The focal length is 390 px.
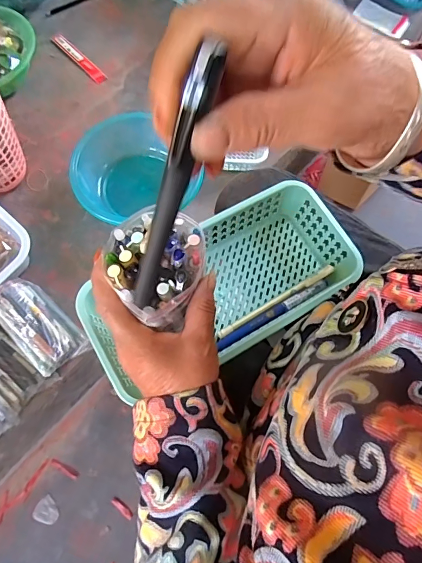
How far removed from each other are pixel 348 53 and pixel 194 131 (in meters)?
0.068

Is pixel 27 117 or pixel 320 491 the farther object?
pixel 27 117

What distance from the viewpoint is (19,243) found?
0.649m

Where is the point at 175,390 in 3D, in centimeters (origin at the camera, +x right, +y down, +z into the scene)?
(-2.5, 7.7, 27.8)

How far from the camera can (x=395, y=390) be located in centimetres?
19.0

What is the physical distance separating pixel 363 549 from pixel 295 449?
0.052 m

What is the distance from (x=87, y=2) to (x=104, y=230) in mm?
611

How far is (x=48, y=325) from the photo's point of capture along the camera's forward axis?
615mm

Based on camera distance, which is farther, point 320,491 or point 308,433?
point 308,433

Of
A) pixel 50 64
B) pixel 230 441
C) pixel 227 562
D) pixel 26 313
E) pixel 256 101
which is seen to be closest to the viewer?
pixel 256 101

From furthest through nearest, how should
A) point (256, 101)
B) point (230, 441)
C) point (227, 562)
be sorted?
point (230, 441) > point (227, 562) > point (256, 101)

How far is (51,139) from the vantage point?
79.5 cm

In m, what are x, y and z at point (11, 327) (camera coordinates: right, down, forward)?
(-0.309, 0.071, 0.606)

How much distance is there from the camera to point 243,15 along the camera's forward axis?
14.3 centimetres

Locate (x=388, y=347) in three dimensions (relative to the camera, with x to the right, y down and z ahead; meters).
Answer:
(0.094, 0.035, 0.207)

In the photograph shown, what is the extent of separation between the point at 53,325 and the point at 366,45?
0.583m

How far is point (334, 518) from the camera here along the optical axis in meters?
0.169

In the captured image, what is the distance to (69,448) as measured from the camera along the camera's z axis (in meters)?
0.764

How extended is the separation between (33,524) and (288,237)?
70.4cm

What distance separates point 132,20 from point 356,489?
1056 millimetres

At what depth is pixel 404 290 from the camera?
20.9cm

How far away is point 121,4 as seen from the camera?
0.936 m

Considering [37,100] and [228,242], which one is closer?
[228,242]
